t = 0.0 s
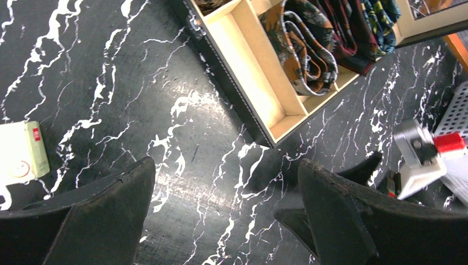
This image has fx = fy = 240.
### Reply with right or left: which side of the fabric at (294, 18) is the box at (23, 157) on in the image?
Left.

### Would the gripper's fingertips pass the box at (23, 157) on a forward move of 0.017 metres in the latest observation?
No.

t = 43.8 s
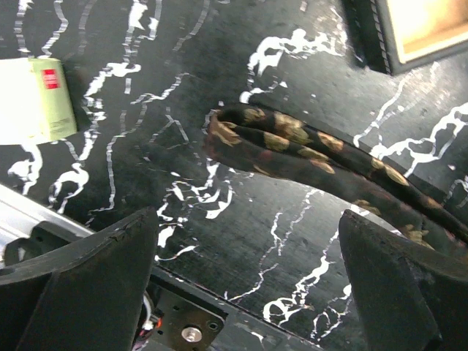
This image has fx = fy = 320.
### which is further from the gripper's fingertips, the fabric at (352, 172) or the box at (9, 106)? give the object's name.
The box.

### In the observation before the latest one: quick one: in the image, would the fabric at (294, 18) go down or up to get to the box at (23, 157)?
Down.

